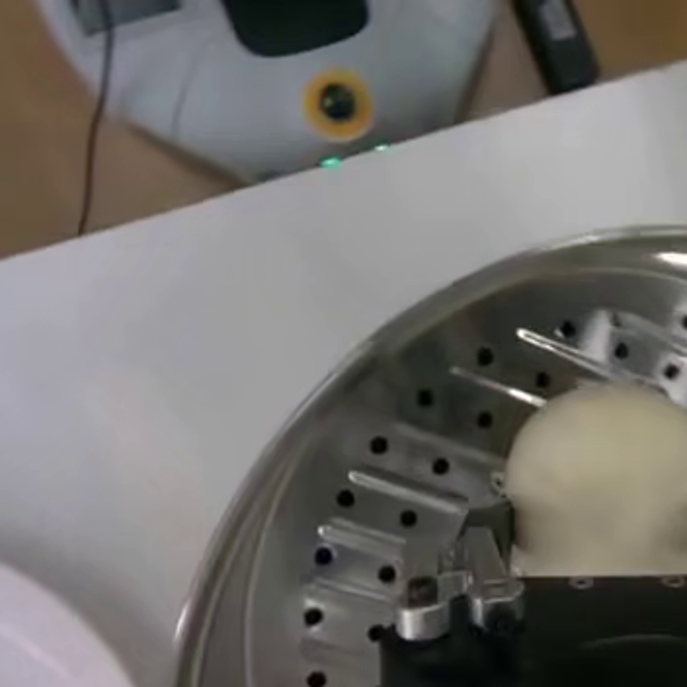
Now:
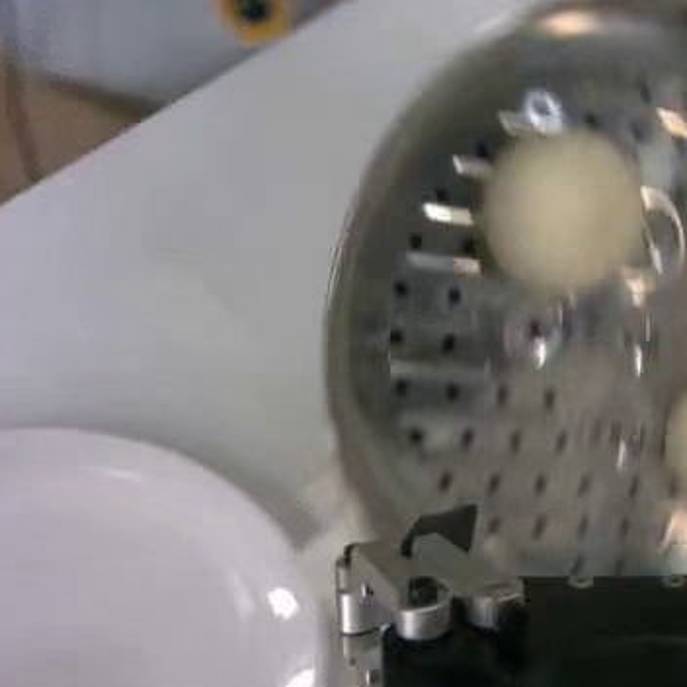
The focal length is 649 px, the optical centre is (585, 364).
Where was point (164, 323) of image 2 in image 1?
[99, 426]
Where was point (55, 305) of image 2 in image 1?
out of view
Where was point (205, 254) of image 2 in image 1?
[173, 364]
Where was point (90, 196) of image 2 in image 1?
[74, 273]
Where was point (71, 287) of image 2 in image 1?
[11, 363]
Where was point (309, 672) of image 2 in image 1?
out of view
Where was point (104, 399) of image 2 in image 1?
out of view
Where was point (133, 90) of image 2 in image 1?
[217, 154]
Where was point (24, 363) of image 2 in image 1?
out of view
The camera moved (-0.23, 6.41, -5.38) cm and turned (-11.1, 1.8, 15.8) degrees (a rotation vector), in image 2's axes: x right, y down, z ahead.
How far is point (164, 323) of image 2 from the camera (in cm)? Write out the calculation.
Same point in image 1: (99, 426)
Lens distortion: small
With the camera's turn undone = (99, 426) rotated by (11.1, -1.8, -15.8) degrees = (95, 435)
Parallax in y = 435 - 323 = 112 px
Pixels from centre = 435 - 364 = 71 px
Depth = (focal length * move down - pixels from centre * move ahead) / parallax = (649 * 6.41 - 71 * (-5.38)) / 112 = (4160.09 - (-381.98)) / 112 = 4542.07 / 112 = 40.6 cm
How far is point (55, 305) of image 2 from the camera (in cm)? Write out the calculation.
Same point in image 1: out of view, so can't triangulate
Estimated depth: about 37.6 cm
